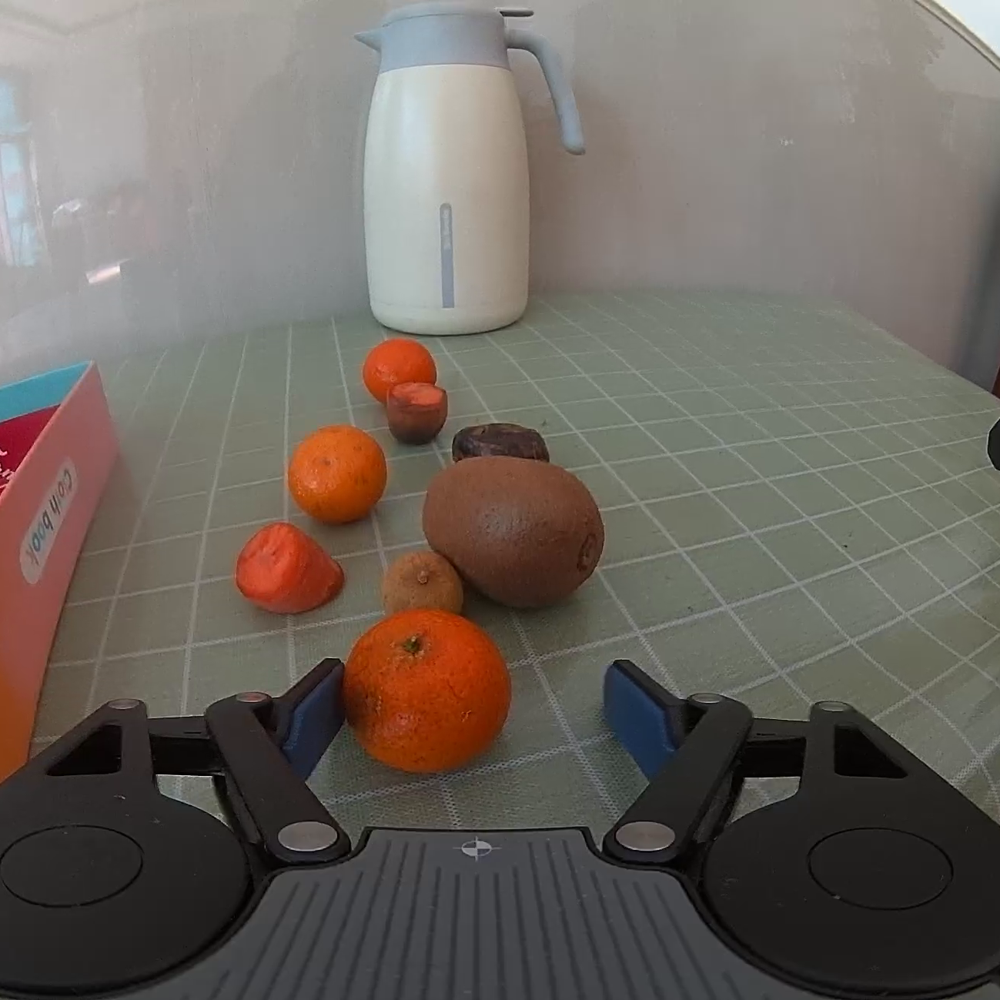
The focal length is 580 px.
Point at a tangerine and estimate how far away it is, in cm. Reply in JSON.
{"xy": [428, 690], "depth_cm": 12.4}
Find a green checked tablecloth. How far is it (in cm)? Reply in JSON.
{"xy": [747, 463], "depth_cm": 26.4}
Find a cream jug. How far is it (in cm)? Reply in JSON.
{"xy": [447, 178], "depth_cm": 34.0}
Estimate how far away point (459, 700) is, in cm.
12.5
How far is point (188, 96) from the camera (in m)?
0.339
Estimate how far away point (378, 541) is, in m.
0.220
